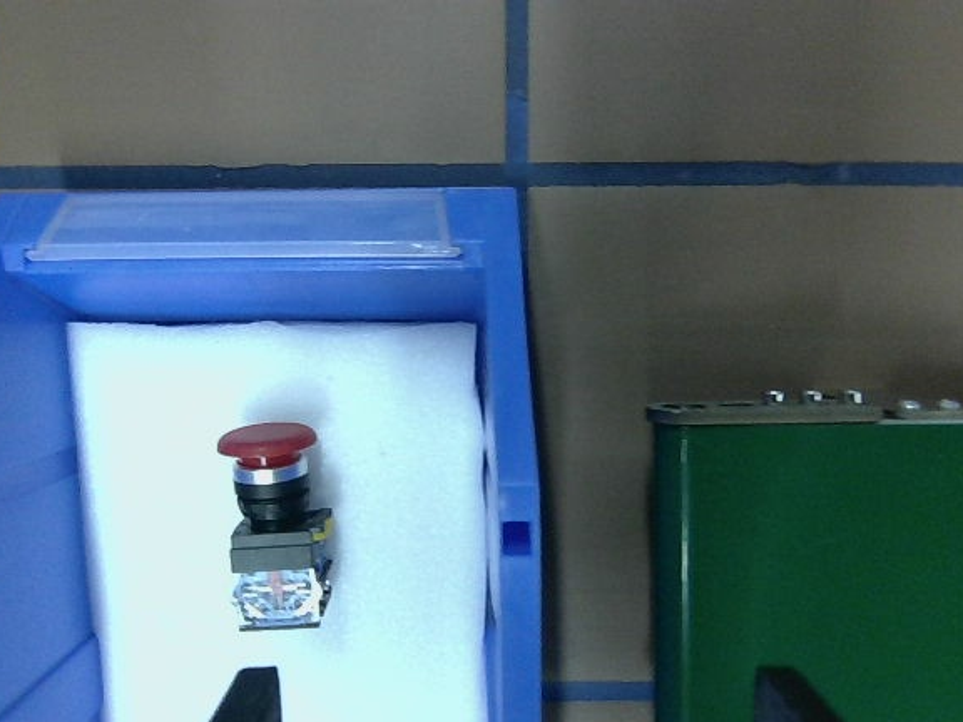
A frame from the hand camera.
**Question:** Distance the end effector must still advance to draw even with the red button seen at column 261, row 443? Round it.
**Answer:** about 13 cm

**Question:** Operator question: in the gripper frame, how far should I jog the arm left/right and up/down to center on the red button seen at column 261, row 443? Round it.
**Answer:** left: 9 cm, then up: 3 cm

